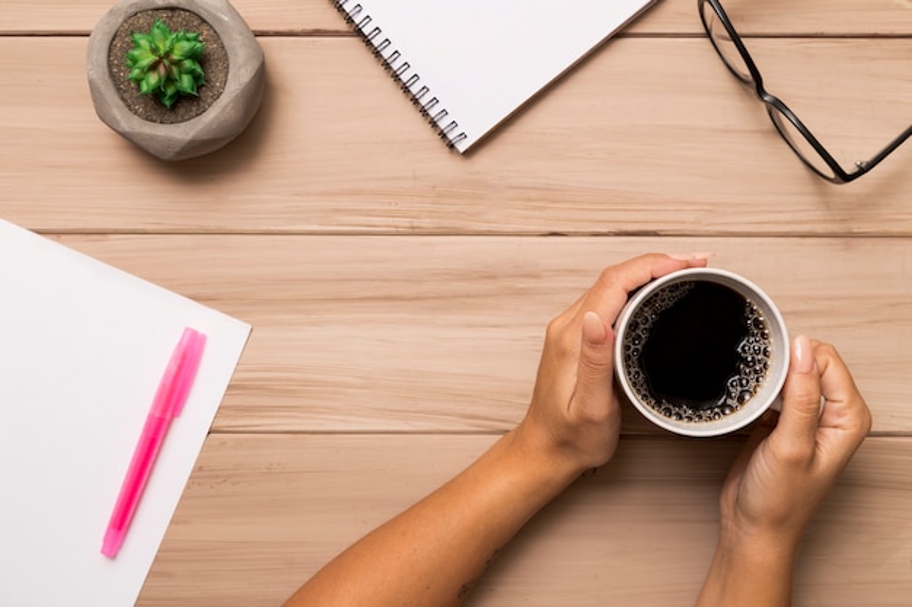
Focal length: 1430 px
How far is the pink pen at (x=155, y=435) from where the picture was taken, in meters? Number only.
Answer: 0.800
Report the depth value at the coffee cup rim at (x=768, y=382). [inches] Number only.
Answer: 27.4
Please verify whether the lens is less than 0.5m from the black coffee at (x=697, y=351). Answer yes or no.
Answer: No
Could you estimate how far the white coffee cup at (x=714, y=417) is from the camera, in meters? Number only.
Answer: 0.709
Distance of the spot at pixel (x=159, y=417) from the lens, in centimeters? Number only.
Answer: 80.1
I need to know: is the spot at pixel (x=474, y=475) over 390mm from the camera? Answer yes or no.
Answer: Yes
